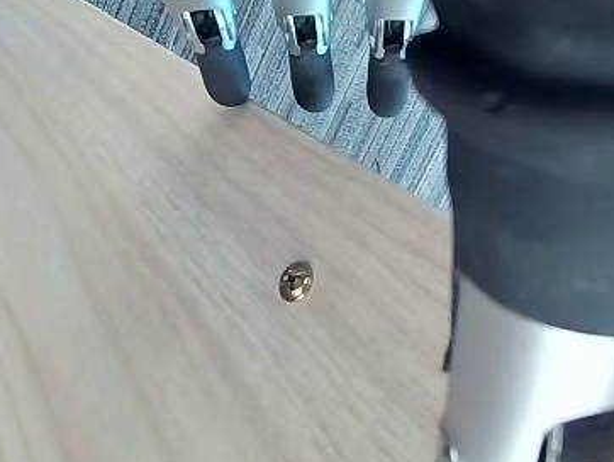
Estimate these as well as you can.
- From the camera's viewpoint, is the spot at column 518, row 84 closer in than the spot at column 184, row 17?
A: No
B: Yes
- B
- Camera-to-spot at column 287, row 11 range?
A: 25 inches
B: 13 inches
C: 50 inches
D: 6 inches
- D
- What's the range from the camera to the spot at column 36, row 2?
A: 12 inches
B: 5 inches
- A
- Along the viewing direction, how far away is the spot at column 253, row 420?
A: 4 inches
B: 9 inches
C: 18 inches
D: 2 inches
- A
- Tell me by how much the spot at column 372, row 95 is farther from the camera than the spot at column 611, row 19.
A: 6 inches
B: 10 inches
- A
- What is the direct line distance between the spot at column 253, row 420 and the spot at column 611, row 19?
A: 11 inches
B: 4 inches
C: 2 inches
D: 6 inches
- B
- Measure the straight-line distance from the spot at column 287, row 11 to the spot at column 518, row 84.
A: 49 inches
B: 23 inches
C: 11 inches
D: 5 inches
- D
